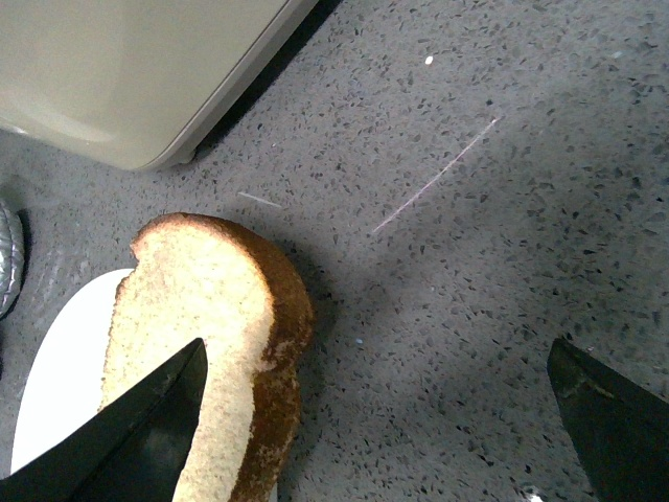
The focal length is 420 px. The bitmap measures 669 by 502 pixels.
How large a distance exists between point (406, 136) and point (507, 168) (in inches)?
1.52

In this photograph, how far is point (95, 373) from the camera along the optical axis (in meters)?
0.227

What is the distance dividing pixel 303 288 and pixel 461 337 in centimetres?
5.2

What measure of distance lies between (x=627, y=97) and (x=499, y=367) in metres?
0.084

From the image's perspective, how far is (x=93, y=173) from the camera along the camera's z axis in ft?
0.887

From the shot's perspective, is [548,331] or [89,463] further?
[548,331]

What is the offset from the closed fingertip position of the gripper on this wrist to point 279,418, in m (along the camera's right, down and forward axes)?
(-0.024, 0.026, 0.022)

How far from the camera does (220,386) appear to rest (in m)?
0.134

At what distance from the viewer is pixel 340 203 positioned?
16.2cm

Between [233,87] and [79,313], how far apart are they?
5.80 inches

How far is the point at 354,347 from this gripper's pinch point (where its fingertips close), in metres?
0.051

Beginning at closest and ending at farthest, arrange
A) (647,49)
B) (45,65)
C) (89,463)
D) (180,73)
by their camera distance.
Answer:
1. (89,463)
2. (647,49)
3. (45,65)
4. (180,73)

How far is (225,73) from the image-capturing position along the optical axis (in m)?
0.168

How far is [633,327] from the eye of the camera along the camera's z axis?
0.352 ft

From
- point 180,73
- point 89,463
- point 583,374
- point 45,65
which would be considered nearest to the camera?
point 89,463

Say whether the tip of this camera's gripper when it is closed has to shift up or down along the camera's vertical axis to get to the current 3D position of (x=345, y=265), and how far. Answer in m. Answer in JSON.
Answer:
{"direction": "up", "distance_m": 0.019}

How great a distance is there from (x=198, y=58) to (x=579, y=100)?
132 millimetres

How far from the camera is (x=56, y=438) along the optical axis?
0.780ft

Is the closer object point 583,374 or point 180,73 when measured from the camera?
point 583,374

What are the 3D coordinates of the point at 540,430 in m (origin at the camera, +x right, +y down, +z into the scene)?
(0.057, 0.049, 0.115)

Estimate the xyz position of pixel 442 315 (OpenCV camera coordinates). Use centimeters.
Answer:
(3.5, 1.9, 13.5)

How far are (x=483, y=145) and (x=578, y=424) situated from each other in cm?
8.5

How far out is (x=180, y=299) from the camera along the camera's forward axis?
0.497 feet

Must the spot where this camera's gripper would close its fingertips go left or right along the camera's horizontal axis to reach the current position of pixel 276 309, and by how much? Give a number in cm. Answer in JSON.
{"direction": "left", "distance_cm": 2.5}

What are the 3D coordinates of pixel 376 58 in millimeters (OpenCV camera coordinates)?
(16, -78, 162)

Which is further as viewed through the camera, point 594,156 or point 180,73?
point 180,73

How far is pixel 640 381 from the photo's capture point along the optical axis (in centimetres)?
10.5
